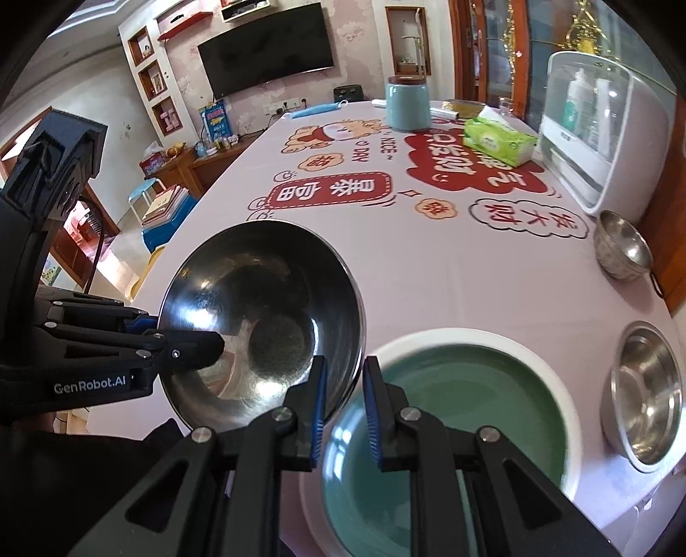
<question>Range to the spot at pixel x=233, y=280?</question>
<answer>About 160 mm from the camera.</answer>
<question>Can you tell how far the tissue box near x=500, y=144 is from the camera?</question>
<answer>Around 376 mm.</answer>
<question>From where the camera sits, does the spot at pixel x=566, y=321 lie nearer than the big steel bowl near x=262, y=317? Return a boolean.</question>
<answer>false</answer>
